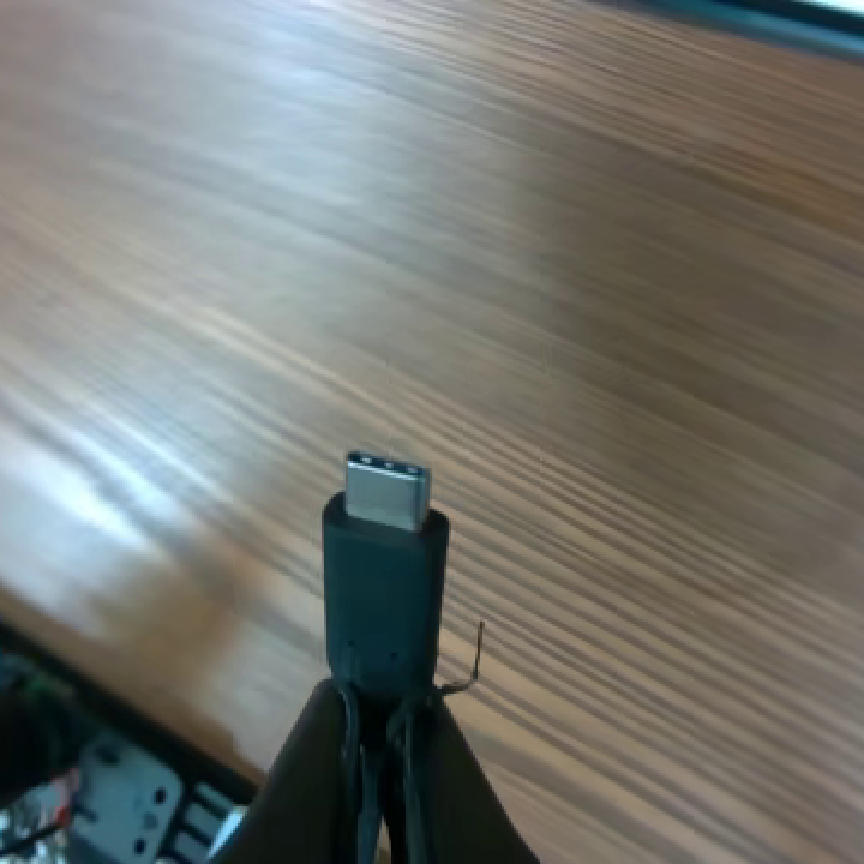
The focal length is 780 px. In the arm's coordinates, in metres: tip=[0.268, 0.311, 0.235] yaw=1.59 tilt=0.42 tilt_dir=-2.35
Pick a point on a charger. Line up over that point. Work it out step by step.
Charger: pixel (387, 577)
Spot straight below the gripper: (554, 438)
Offset right in the image ≈ 0.006 m (measured in the arm's xy plane; from this camera angle, the point appears left of the landing spot)
Offset up in the image ≈ 0.023 m (measured in the arm's xy plane; from this camera angle, the point appears below the landing spot)
Image right, in the arm's axes = (cos(yaw), sin(yaw)) = (cos(1.59), sin(1.59)) = (-0.019, 1.000)
Image up, in the arm's axes = (-sin(yaw), cos(yaw)) = (-1.000, -0.019)
Move = offset right × image right + offset up × image up = 0.006 × (-0.019, 1.000) + 0.023 × (-1.000, -0.019) = (-0.023, 0.006) m
Goal = tip + move = (0.268, 0.311) + (-0.023, 0.006) = (0.245, 0.317) m
Length of the move = √((-0.023)² + 0.006²) = 0.024 m
Lined up to begin with (within 0.02 m)? 0.024 ≥ 0.02, so no
